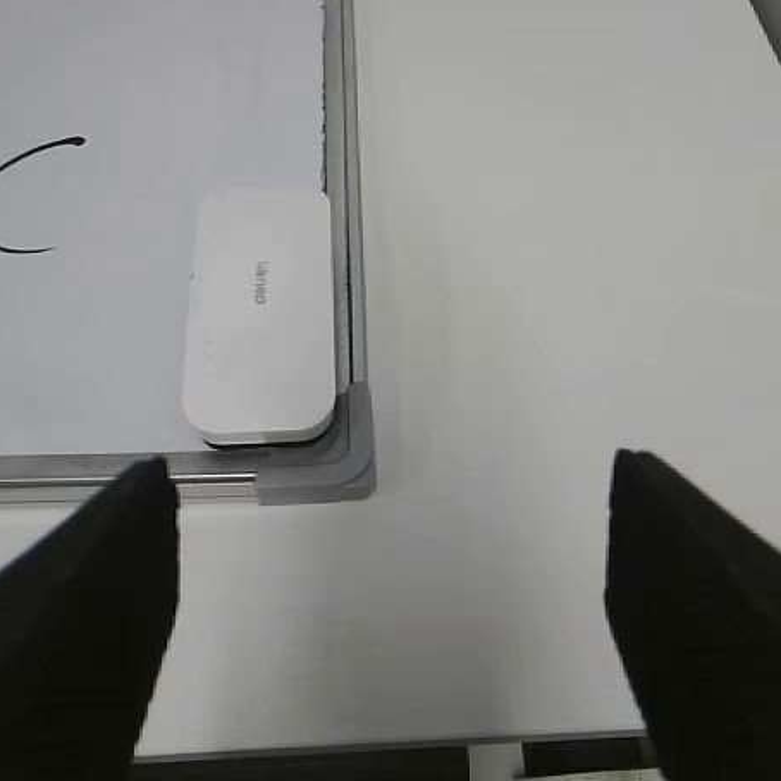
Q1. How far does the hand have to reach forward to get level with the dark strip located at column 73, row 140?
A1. Around 36.0cm to go.

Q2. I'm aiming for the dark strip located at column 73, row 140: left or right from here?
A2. Left for the dark strip located at column 73, row 140.

